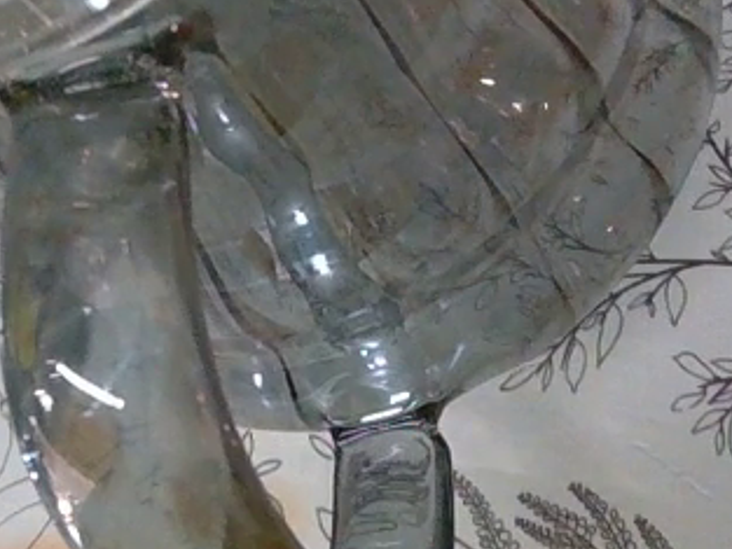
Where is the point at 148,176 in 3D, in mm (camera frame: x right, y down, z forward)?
(-12, -6, 52)

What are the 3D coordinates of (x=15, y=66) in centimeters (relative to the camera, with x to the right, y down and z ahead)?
(-2.0, -1.2, 5.2)

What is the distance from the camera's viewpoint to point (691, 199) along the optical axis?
133 millimetres

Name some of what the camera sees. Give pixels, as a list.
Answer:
- glass server [510, 101]

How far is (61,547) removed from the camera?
5.90 inches

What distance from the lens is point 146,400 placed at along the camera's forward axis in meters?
0.051

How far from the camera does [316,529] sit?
137 mm

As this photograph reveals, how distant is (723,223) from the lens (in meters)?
0.131

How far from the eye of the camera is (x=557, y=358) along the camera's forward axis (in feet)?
0.434

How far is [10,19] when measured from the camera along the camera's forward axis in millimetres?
50

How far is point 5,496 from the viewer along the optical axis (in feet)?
0.514
